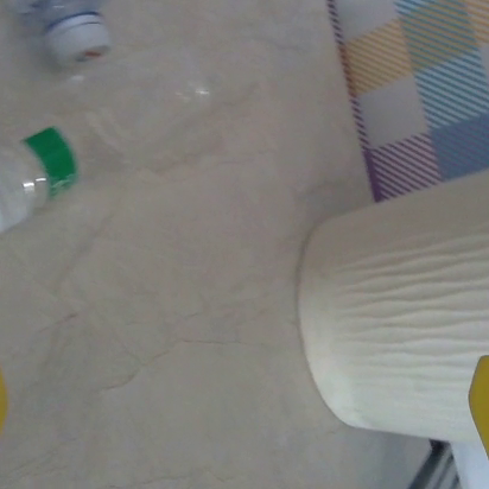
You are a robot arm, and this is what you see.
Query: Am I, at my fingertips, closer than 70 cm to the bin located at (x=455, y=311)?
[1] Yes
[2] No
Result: 1
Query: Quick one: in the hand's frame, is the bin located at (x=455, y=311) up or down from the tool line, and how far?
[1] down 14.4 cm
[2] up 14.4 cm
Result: 1
